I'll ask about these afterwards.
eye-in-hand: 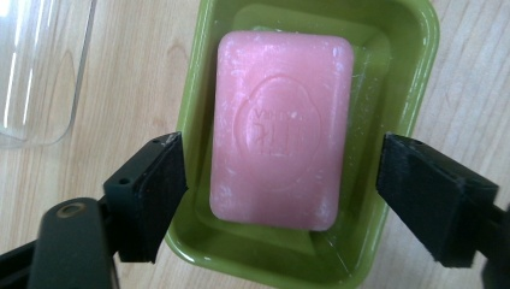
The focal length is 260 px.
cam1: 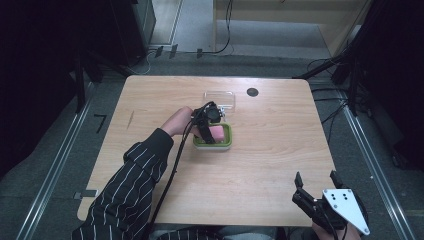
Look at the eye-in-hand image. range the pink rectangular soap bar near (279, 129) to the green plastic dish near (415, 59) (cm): 5.7
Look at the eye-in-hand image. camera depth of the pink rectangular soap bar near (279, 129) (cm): 9.4
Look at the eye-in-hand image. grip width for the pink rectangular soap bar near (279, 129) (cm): 4.9
